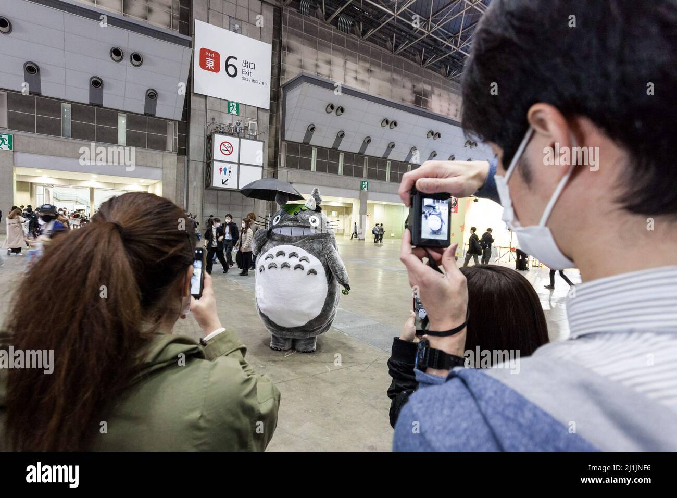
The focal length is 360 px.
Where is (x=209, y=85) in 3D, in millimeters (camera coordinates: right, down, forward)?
(-6283, -7984, 17781)

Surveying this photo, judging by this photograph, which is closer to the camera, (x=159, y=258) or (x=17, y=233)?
(x=159, y=258)

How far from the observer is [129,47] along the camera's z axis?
1549cm

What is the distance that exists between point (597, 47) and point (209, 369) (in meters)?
1.02

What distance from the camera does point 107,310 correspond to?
0.87 m

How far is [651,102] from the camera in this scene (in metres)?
0.46

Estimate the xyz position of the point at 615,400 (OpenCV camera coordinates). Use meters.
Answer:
(0.28, 0.15, 0.37)

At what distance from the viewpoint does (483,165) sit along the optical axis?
123 centimetres

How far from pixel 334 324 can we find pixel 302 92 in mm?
16714

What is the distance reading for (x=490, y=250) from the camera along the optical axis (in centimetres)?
1268

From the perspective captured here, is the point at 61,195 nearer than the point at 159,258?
No

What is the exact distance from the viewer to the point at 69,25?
14242 mm

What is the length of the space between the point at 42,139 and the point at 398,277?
15.8 m

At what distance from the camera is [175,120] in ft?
58.0

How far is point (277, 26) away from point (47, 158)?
42.6ft

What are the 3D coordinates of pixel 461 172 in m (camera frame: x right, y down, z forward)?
(0.41, -0.26, 1.22)

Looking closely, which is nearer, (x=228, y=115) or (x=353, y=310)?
(x=353, y=310)

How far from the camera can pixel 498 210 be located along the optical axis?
14102 millimetres

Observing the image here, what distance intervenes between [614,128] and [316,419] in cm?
266

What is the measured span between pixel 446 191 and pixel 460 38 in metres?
27.2

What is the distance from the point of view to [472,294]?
1414 millimetres

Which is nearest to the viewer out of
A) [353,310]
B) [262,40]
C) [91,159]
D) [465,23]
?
[353,310]

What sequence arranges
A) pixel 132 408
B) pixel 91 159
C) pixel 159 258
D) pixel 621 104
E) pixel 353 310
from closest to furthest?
pixel 621 104
pixel 132 408
pixel 159 258
pixel 353 310
pixel 91 159
